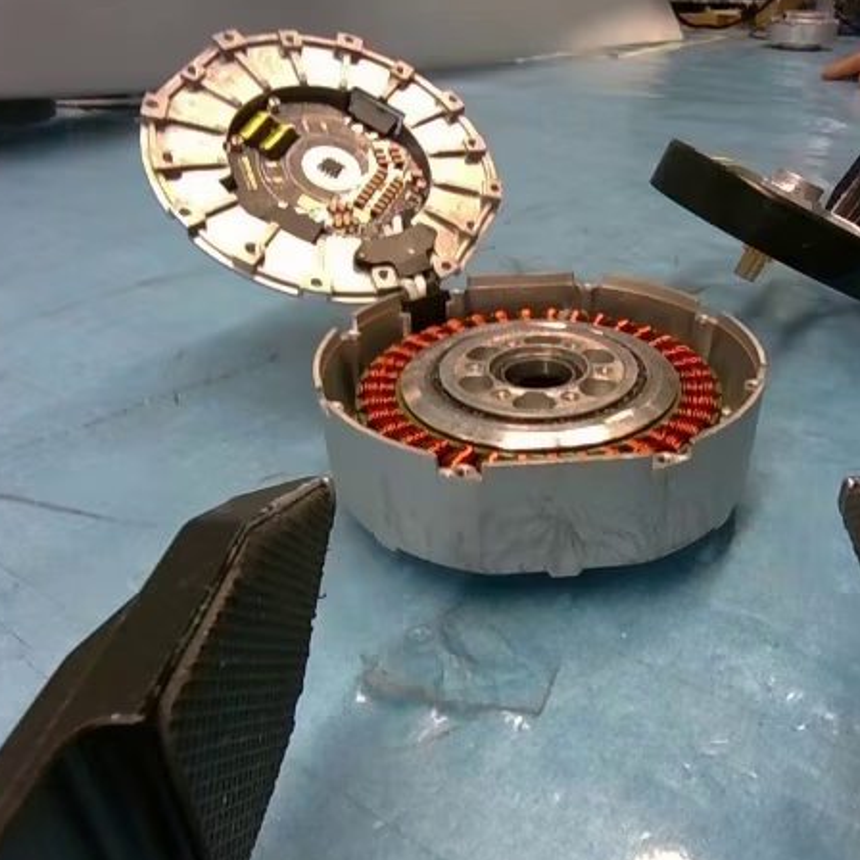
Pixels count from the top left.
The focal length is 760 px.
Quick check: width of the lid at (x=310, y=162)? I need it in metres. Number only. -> 0.09
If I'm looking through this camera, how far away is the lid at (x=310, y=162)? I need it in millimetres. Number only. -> 199
